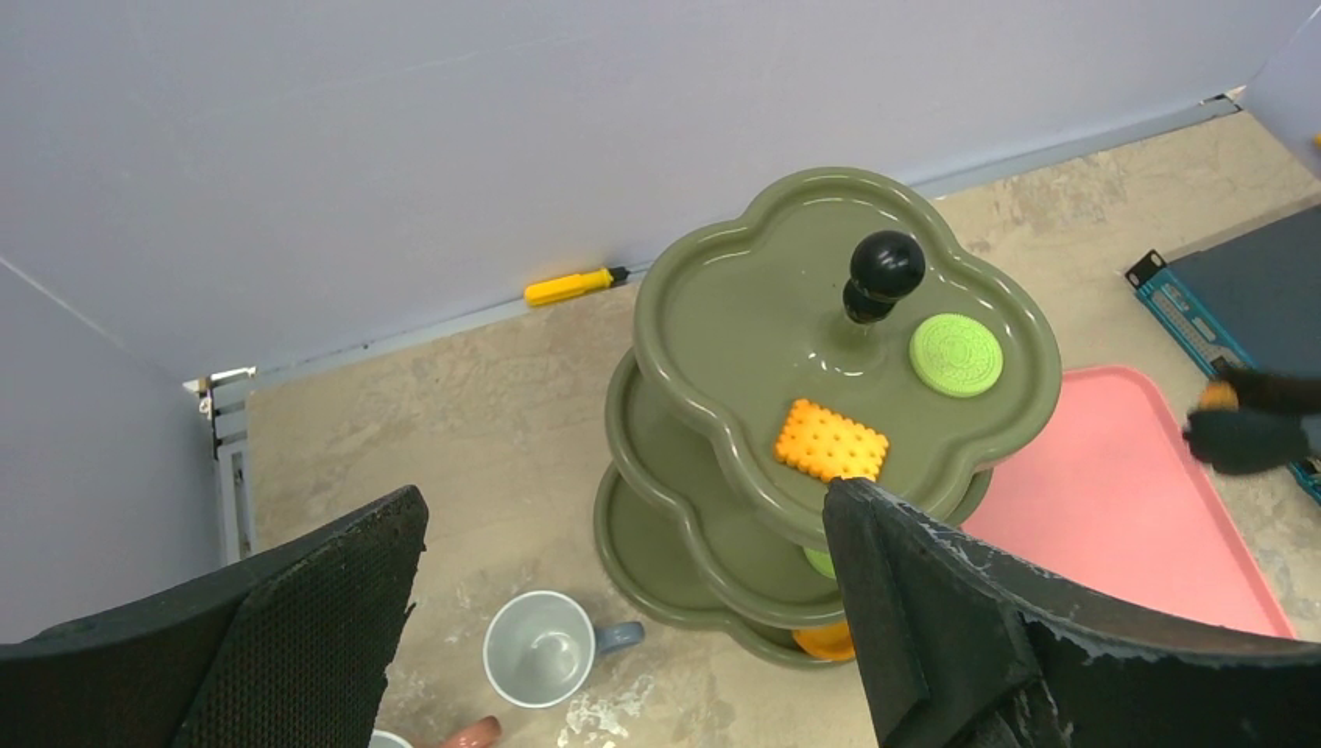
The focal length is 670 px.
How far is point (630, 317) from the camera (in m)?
0.621
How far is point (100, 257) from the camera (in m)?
0.457
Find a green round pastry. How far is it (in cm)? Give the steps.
Position in the image: (957, 354)
Endpoints: (910, 356), (1002, 356)
Apparent size = 1002 − 910 = 92 px
Physical size ≈ 4.5 cm
Depth = focal length × physical size ÷ apparent size = 670 × 4.5 ÷ 92 = 32.8 cm
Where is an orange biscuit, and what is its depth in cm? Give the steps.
Position in the image: (832, 440)
Endpoints: (782, 426), (881, 469)
Apparent size = √((881 − 782)² + (469 − 426)²) = 108 px
Physical size ≈ 4.7 cm
Depth = focal length × physical size ÷ apparent size = 670 × 4.7 ÷ 108 = 29.2 cm
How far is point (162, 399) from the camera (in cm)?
54.9
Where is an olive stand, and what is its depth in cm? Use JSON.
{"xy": [731, 310], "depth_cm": 33.4}
